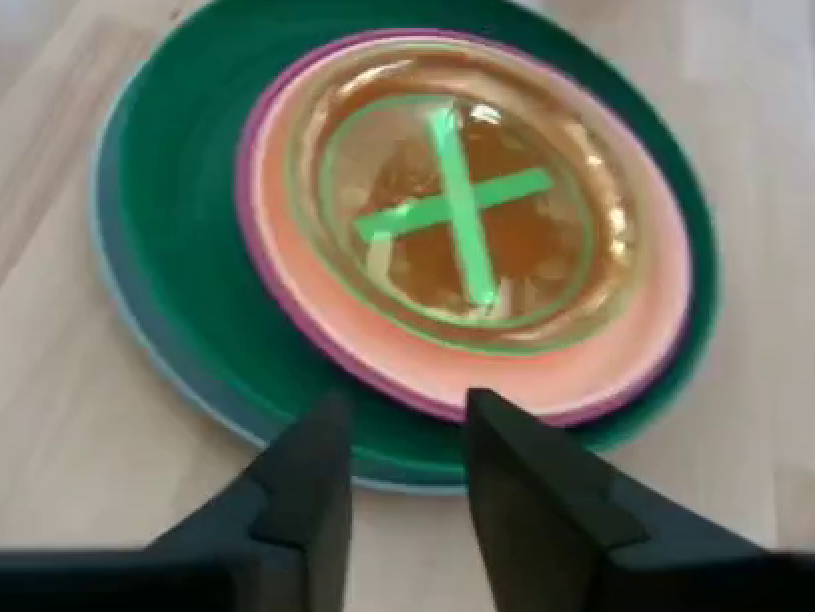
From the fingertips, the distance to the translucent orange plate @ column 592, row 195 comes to 20.9 cm.
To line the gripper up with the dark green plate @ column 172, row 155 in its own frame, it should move 7.7 cm to the left and 2.9 cm up.
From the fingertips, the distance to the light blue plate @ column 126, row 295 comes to 14.8 cm.
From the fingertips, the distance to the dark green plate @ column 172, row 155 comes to 18.6 cm.
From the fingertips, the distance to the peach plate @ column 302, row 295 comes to 11.7 cm.
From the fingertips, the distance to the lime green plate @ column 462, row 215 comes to 17.5 cm.
